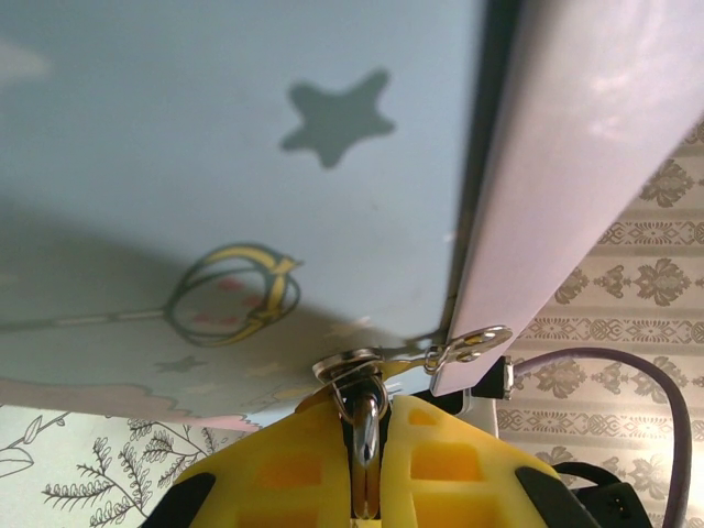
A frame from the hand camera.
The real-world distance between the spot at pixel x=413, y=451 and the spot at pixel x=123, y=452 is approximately 107 millimetres.
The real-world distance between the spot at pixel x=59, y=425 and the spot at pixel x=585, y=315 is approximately 659 millimetres.
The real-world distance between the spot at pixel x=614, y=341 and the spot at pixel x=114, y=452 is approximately 665 millimetres.
